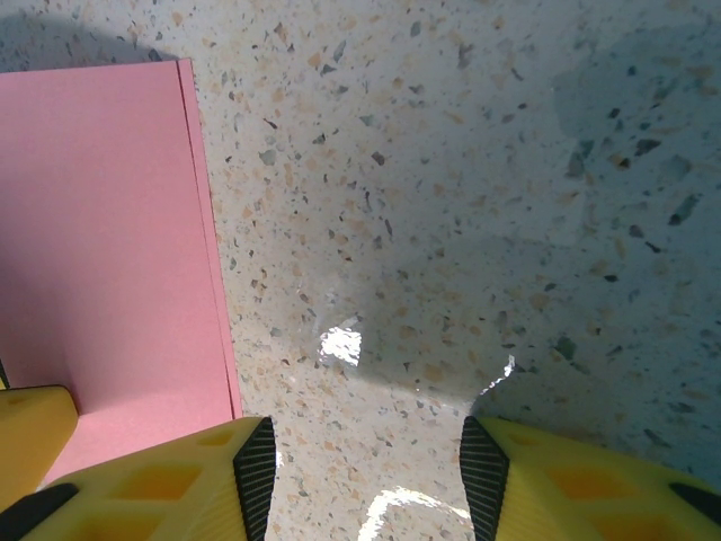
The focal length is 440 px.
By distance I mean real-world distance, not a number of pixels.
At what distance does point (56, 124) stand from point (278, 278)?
7.8cm

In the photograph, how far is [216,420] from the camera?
133mm

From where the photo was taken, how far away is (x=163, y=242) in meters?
0.12

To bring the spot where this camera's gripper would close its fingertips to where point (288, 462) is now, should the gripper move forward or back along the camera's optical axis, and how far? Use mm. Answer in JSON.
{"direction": "forward", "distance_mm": 32}

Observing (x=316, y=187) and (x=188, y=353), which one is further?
(x=188, y=353)

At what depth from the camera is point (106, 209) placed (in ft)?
0.40

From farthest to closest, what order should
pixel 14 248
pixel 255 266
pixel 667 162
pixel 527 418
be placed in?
pixel 14 248 > pixel 255 266 > pixel 527 418 > pixel 667 162

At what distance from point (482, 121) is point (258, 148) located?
0.163 feet

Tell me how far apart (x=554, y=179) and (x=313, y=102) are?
4.8 centimetres

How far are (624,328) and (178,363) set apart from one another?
115 mm

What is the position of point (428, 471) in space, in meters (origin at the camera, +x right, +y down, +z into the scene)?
(0.015, 0.045, 0.100)

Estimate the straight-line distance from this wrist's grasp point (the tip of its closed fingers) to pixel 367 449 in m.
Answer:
0.02

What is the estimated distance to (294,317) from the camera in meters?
0.11

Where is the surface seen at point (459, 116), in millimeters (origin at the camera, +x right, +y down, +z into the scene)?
(17, -27, 75)

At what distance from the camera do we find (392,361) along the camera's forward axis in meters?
0.10

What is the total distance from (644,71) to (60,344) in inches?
6.22

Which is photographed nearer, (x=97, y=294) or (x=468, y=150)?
(x=468, y=150)

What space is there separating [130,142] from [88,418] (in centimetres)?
8.8

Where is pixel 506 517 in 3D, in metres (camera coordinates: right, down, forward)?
(0.022, 0.037, 0.067)

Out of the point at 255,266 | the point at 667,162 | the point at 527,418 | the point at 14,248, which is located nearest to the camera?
the point at 667,162

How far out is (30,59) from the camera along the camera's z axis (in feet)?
0.43

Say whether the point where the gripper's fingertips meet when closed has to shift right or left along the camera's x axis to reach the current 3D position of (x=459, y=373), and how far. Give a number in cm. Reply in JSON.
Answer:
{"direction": "right", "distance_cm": 1.8}

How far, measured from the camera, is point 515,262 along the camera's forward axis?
0.08 meters

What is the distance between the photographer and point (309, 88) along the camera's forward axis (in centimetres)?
8.7

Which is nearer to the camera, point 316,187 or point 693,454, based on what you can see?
point 693,454

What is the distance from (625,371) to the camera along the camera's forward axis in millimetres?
73

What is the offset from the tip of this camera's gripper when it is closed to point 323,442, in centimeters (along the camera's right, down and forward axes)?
(-1.1, 0.9, 2.2)
